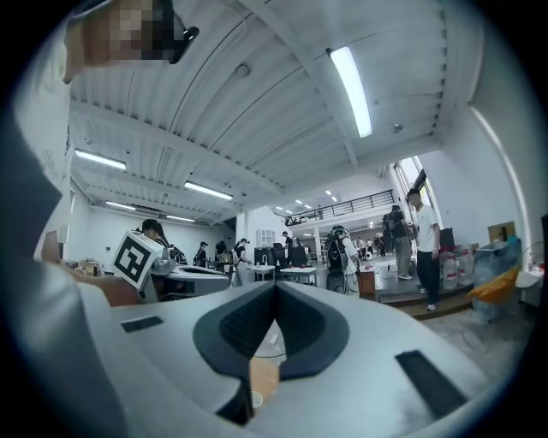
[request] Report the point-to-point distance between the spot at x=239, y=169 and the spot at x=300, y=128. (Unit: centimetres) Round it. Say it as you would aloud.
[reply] One hundred forty-two centimetres
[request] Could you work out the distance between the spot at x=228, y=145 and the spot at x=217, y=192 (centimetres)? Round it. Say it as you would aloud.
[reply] One hundred twenty-one centimetres
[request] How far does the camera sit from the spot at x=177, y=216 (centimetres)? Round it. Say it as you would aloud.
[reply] Four hundred thirty-eight centimetres
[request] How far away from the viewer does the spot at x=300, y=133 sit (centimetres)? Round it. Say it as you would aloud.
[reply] One hundred eighty-five centimetres
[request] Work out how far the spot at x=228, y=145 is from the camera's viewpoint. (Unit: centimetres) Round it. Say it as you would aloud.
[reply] Two hundred one centimetres
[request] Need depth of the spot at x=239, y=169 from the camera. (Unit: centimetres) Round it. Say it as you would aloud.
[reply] Two hundred fifty-one centimetres
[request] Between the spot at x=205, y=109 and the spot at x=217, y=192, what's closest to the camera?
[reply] The spot at x=205, y=109
